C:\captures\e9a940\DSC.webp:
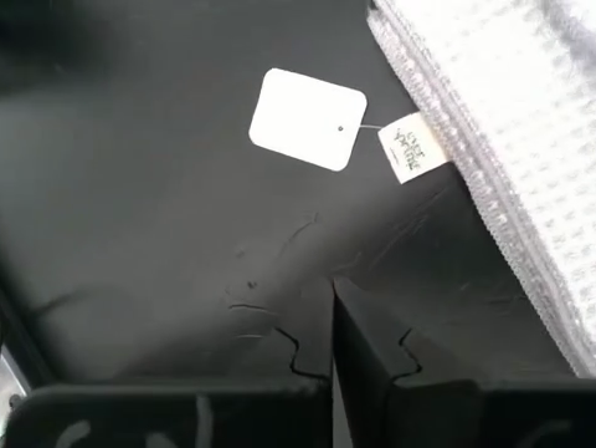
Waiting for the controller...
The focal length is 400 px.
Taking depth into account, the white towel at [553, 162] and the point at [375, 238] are 7.4cm apart.
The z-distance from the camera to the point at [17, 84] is 23.6cm.
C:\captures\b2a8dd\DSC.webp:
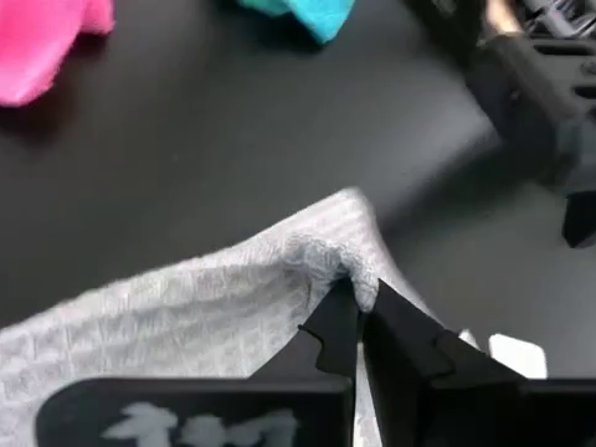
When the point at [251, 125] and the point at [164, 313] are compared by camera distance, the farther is the point at [251, 125].
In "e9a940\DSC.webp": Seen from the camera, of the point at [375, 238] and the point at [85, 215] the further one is the point at [85, 215].
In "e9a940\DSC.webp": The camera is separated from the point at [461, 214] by 16.5cm.
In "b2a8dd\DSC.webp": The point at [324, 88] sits 27.5cm from the camera.
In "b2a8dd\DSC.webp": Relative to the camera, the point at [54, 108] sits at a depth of 18.3cm.
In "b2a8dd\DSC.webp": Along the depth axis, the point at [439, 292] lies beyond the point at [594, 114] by 14.1cm.
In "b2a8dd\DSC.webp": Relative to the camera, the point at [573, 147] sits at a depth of 10.1cm.
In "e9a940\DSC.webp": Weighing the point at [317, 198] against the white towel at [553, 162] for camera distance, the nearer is the white towel at [553, 162].
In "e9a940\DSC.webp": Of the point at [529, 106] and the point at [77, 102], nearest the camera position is the point at [529, 106].
